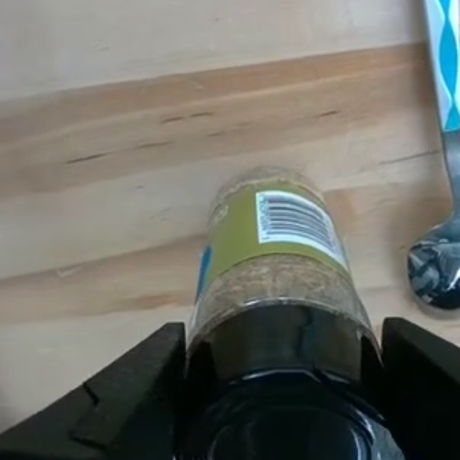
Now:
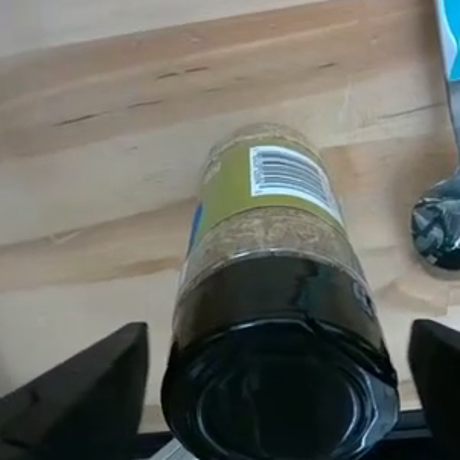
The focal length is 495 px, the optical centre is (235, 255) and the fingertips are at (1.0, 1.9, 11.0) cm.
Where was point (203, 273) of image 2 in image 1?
[213, 320]
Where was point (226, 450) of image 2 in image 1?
out of view
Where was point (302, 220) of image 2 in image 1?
[308, 267]
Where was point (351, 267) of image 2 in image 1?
[354, 313]
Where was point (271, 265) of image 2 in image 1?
[280, 314]
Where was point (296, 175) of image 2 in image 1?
[301, 221]
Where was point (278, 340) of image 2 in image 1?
[286, 390]
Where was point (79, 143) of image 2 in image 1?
[87, 181]
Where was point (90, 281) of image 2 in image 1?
[92, 314]
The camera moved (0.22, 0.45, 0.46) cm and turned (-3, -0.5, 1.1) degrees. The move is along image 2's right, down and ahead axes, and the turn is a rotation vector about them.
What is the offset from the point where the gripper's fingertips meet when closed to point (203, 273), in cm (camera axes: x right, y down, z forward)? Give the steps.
In image 1: (213, 320)
Lens distortion: small
Corrected for the turn = (213, 320) rotated by (3, 0.5, -1.1) degrees = (218, 294)
Shift in y = 294 − 273 = 21 px
Pixels from centre = 294 − 255 = 39 px
Depth = (focal length × move down − pixels from centre × move ahead) / shift = (495 × 0.45 − 39 × 0.46) / 21 = (222.75 − 17.94) / 21 = 204.81 / 21 = 9.8 cm
Right of the camera = (x − centre x) × depth / focal length = (203 − 235) × 9.8 / 495 = -0.6 cm
Down from the camera = (y − centre y) × depth / focal length = (273 − 255) × 9.8 / 495 = 0.4 cm
Offset = (right, down, depth) − fingertips = (-0.6, 0.4, 9.8) − (1.0, 1.9, 11.0) = (-1.6, -1.5, -1.2) cm
Is that point where the fingertips would close? no
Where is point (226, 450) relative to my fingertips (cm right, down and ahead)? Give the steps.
In image 1: out of view, so can't triangulate
Depth by eye ≈ 9.0 cm
Right of the camera = (x − centre x) × depth / focal length = (226 − 235) × 9.0 / 495 = -0.2 cm
Down from the camera = (y − centre y) × depth / focal length = (450 − 255) × 9.0 / 495 = 3.5 cm
Offset = (right, down, depth) − fingertips = (-0.2, 3.5, 9.0) − (1.0, 1.9, 11.0) = (-1.2, 1.6, -2.0) cm
Is that point where the fingertips would close? yes
